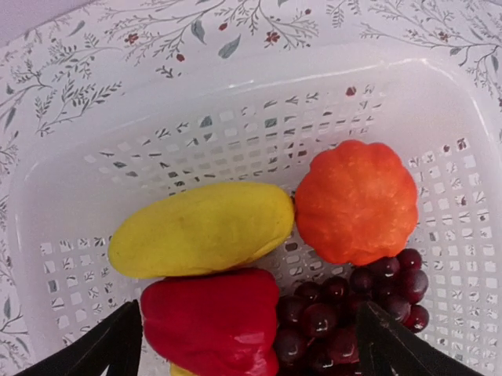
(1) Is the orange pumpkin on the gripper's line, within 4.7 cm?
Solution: No
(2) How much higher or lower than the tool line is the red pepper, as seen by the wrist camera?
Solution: Around 3.1 cm down, I think.
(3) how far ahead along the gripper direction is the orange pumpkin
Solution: Looks like 5.6 cm.
